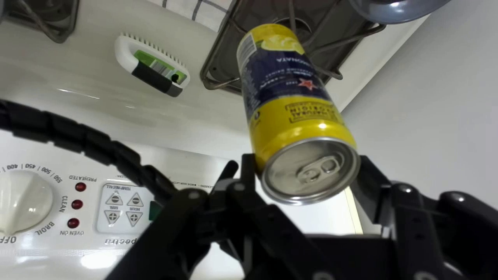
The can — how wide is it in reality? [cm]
4.8
